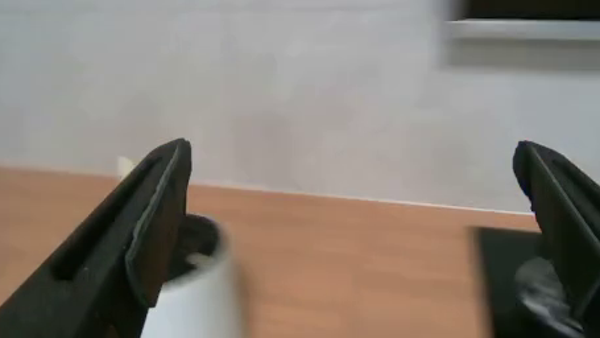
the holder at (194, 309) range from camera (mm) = 453
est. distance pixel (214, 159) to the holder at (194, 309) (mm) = 595
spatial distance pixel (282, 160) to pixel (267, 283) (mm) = 345
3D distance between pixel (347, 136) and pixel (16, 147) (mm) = 882
